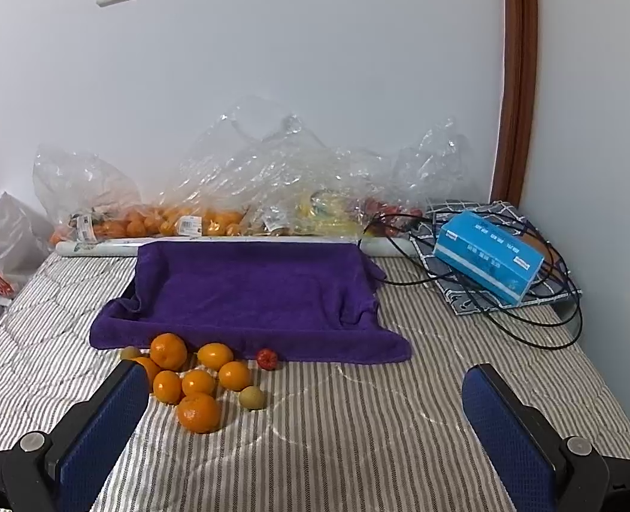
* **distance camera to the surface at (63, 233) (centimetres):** 59
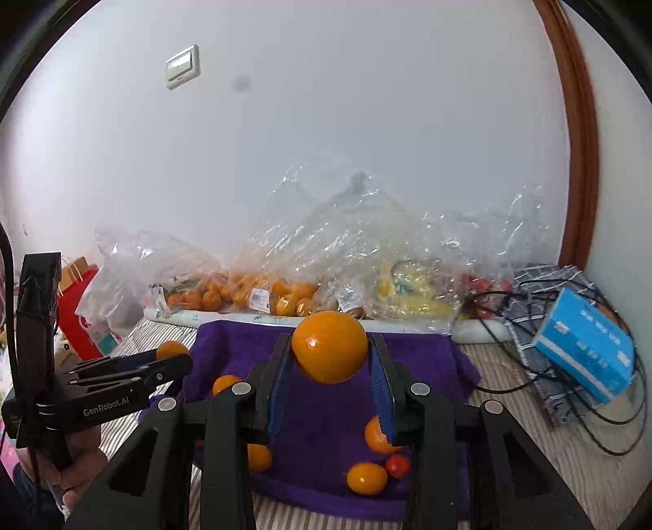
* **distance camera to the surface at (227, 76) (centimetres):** 33
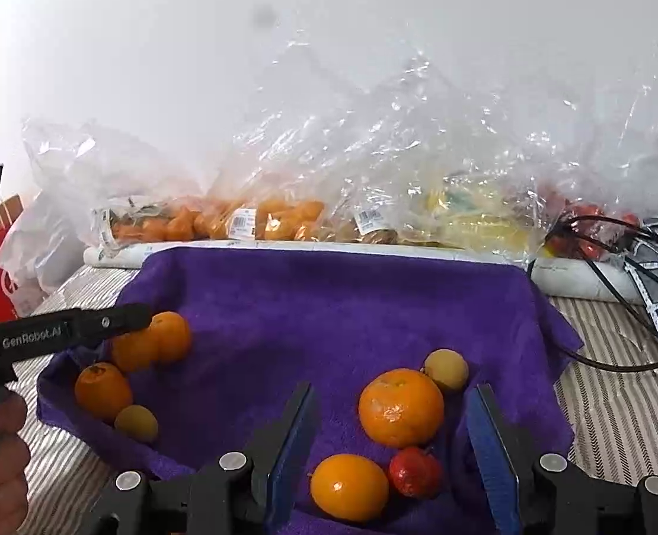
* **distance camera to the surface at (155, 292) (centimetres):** 31
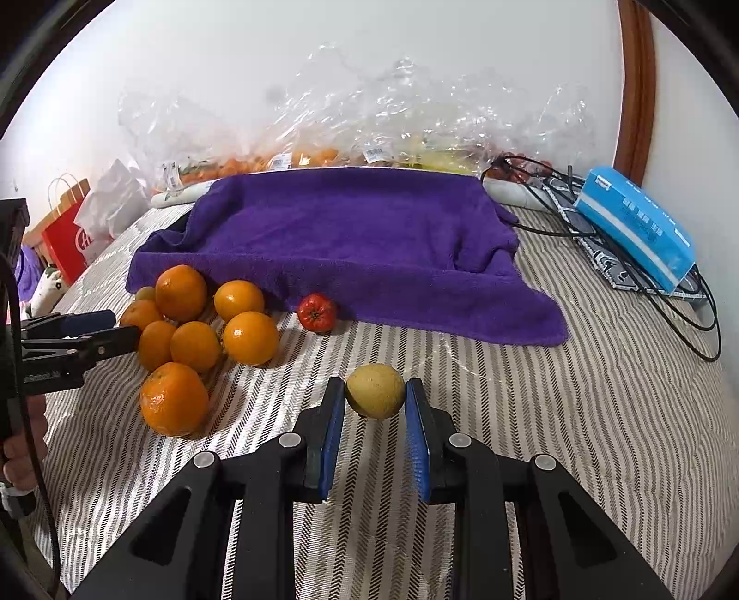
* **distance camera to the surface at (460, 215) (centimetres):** 27
